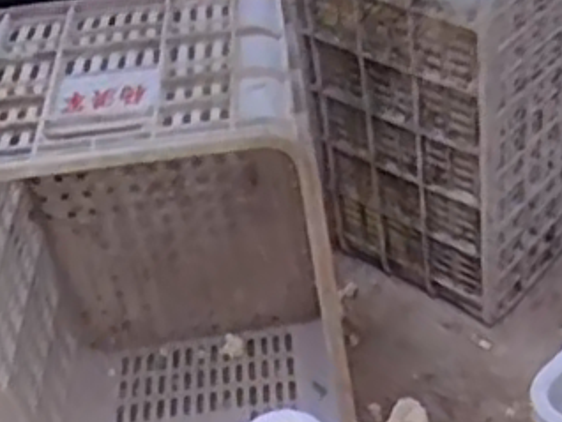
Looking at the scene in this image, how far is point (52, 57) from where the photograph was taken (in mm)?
1051

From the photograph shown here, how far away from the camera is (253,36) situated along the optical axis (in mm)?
1042

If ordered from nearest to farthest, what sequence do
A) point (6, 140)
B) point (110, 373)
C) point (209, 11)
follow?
point (6, 140) → point (209, 11) → point (110, 373)

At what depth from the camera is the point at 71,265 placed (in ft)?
4.465

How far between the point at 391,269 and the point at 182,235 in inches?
12.71

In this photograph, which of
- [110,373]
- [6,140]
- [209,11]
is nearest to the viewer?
[6,140]

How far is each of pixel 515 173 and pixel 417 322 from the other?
0.856 feet

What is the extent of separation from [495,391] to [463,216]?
0.232 m

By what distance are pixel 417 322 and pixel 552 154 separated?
29.4cm

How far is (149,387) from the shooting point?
1392mm

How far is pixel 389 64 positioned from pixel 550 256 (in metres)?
0.436

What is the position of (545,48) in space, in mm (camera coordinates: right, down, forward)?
(322, -199, 1233)

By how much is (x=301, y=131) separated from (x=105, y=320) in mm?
608

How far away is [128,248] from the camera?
52.92 inches

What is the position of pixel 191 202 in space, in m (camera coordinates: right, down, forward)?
(-0.108, -0.011, 1.301)

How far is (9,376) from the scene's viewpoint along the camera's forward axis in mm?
1135

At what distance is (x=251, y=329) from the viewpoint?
4.739ft

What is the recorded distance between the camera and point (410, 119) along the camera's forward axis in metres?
1.249

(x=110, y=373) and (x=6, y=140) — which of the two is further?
(x=110, y=373)

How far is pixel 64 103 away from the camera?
0.971m

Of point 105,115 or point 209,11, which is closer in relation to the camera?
point 105,115

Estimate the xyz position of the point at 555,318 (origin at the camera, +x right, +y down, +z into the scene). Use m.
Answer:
(0.383, 0.152, 1.420)
